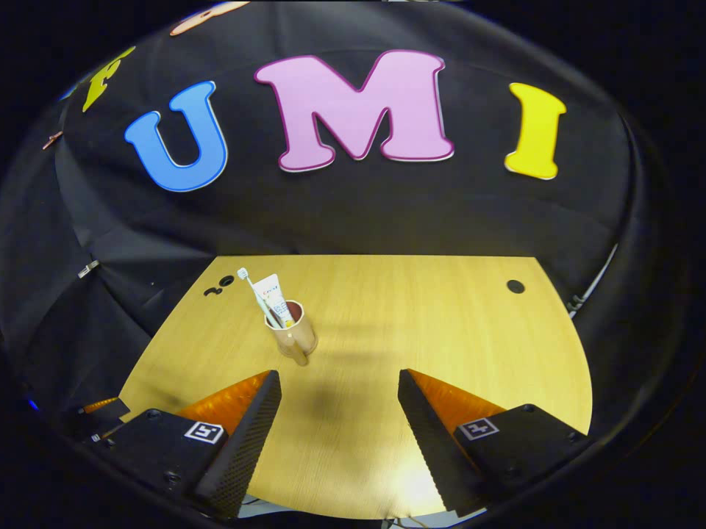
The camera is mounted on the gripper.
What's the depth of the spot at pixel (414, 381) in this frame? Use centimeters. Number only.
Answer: 11.9
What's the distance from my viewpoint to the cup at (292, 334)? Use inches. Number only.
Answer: 15.8
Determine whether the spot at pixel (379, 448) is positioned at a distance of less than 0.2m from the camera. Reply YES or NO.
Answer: NO.
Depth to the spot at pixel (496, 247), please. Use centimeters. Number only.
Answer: 60.0
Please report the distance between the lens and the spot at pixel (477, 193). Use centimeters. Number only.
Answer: 47.0
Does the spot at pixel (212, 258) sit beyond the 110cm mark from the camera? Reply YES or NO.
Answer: NO.
